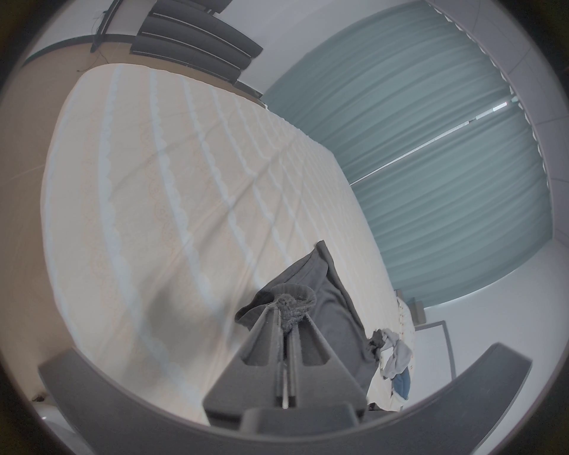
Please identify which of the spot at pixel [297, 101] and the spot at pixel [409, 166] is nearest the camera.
I'd say the spot at pixel [409, 166].
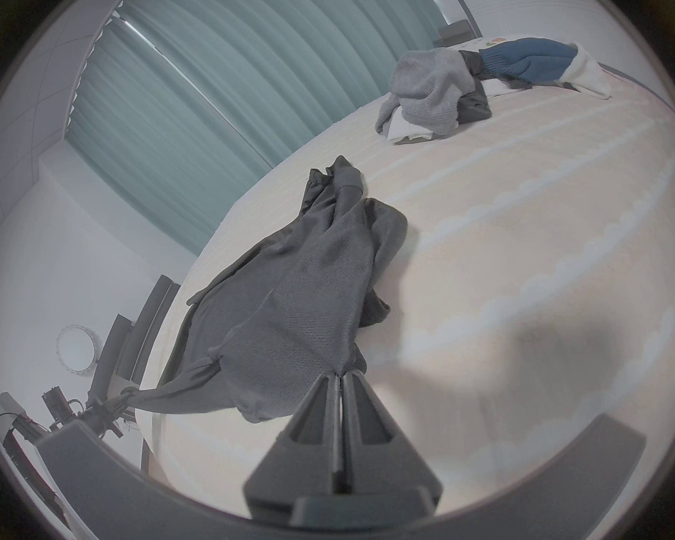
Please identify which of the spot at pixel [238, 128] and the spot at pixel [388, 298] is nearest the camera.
I'd say the spot at pixel [388, 298].
